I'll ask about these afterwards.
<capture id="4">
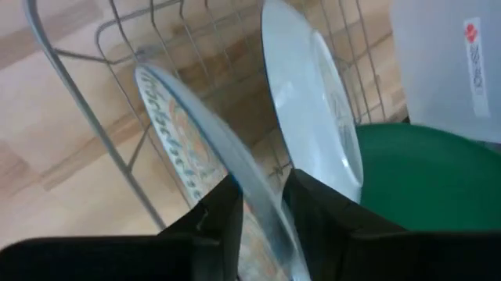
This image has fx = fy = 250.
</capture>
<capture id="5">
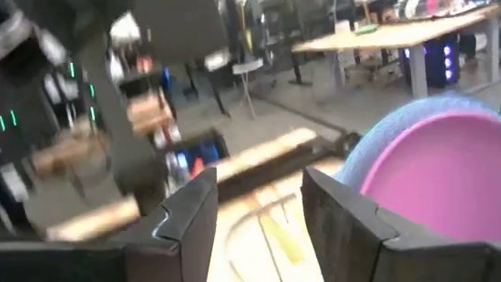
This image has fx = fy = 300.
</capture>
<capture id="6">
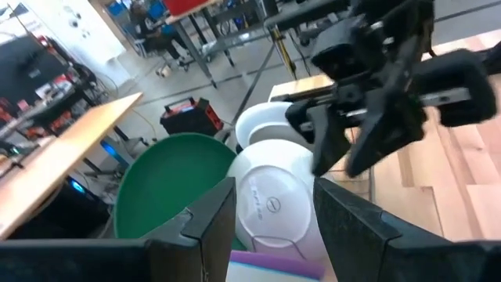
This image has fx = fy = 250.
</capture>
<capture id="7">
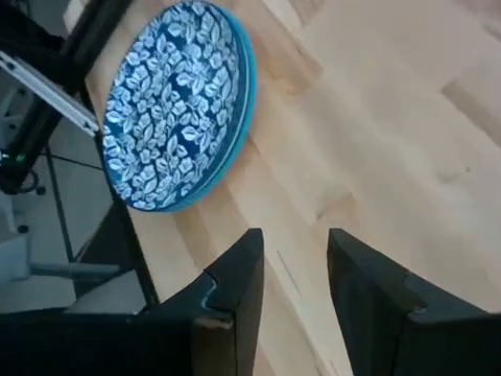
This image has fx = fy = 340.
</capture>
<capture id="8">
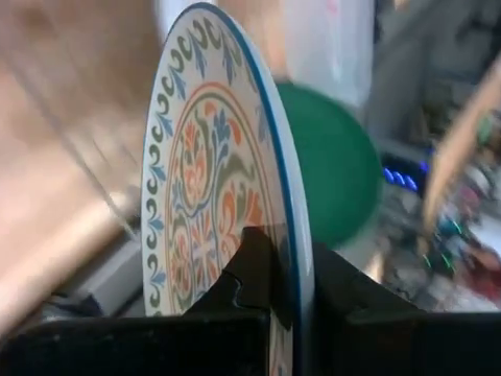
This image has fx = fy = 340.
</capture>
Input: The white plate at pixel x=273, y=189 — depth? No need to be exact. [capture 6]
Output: 39 cm
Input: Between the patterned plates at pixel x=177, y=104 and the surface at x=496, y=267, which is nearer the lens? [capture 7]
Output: The surface at x=496, y=267
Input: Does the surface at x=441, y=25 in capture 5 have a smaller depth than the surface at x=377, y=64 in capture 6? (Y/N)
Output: N
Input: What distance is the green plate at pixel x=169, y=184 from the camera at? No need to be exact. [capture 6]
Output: 43 cm
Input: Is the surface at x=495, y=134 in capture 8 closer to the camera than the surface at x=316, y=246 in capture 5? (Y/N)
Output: N
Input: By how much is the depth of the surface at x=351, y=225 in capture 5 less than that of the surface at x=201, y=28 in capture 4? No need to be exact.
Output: 19 cm
